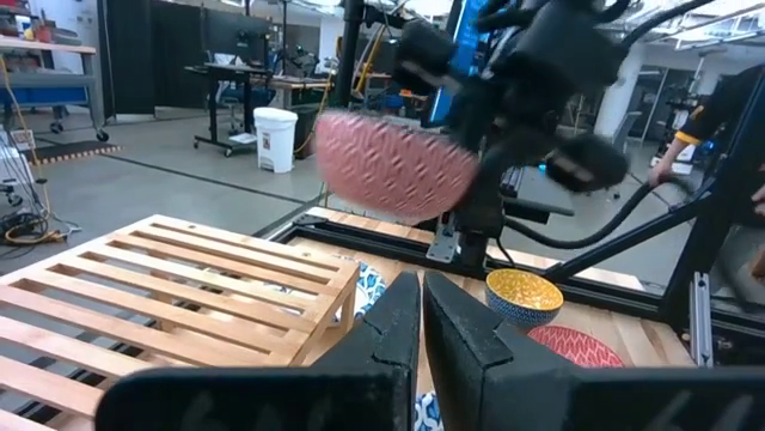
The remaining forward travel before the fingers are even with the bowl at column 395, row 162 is 14.0 cm.
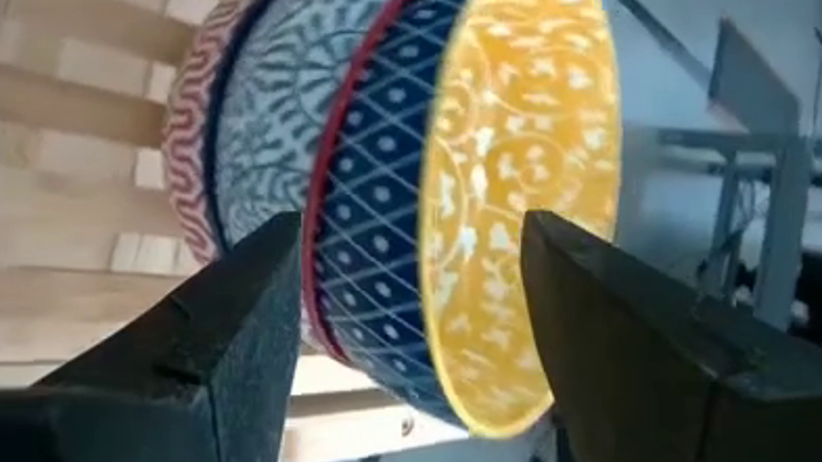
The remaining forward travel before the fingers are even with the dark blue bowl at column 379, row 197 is 2.3 cm.
